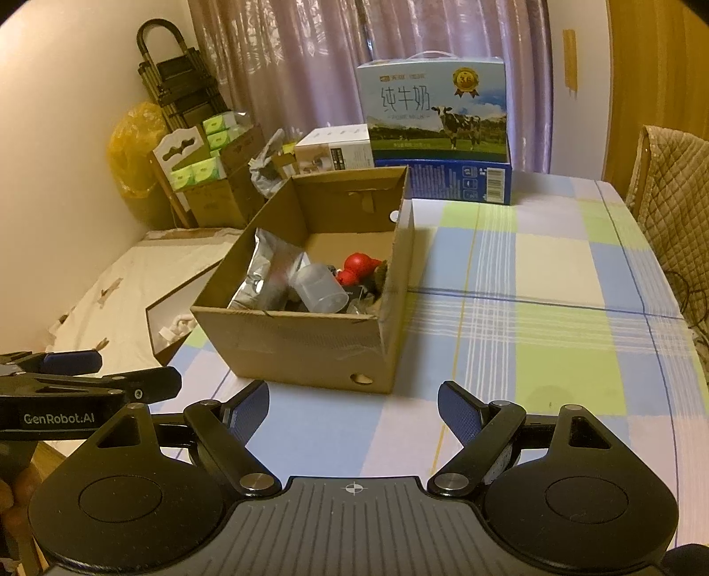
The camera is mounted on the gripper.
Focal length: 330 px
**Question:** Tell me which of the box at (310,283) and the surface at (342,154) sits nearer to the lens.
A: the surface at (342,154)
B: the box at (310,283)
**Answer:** B: the box at (310,283)

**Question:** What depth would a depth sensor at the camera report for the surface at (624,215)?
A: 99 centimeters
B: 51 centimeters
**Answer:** B: 51 centimeters

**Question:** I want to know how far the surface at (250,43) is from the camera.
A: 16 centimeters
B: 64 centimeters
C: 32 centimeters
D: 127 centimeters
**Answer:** D: 127 centimeters

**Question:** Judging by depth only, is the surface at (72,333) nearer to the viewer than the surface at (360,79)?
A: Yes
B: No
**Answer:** B: No

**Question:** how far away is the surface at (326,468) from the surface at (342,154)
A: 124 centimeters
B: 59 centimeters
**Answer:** B: 59 centimeters

